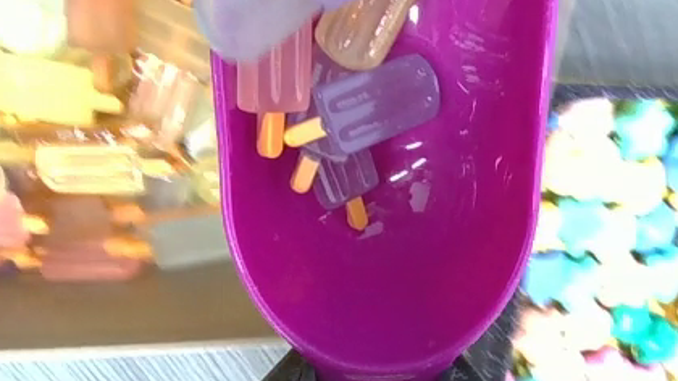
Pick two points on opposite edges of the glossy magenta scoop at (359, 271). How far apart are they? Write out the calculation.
True size ≈ 5.2 cm
Endpoints: (236, 260), (516, 285)
Size in the image = √((516 − 236)² + (285 − 260)²) = 281 px
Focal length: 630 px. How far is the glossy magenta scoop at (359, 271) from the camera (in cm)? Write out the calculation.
Depth = focal length × true size ÷ size in the image = 630 × 5.2 ÷ 281 = 11.7 cm
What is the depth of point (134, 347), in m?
0.16
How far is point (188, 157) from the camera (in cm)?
18.5
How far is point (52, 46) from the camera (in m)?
0.16
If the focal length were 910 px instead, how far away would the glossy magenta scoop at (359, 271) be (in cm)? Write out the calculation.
Depth = focal length × true size ÷ size in the image = 910 × 5.2 ÷ 281 = 16.8 cm
